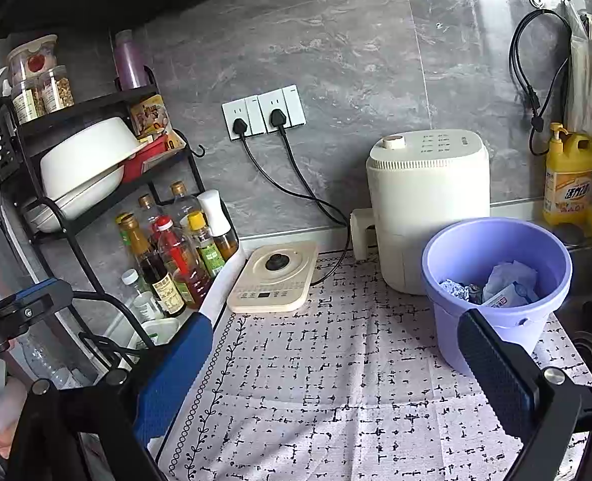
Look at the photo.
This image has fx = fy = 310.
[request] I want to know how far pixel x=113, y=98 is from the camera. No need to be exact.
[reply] 0.49 meters
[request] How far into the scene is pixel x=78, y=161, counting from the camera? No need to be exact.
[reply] 0.37 meters
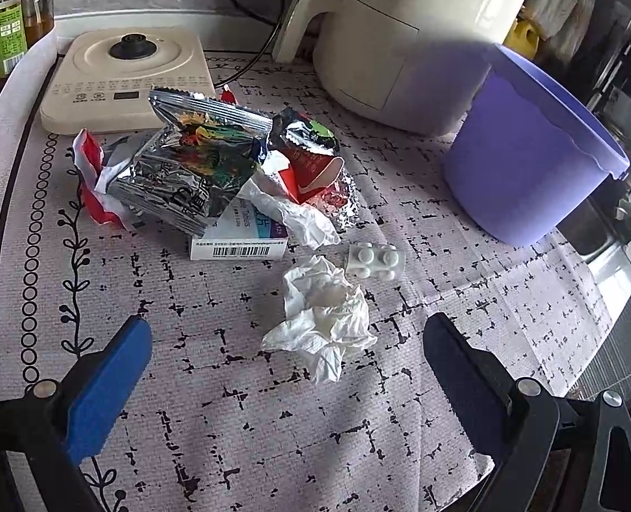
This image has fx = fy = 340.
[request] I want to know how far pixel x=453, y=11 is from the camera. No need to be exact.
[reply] 0.27 meters
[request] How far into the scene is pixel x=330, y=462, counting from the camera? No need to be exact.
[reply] 0.17 meters
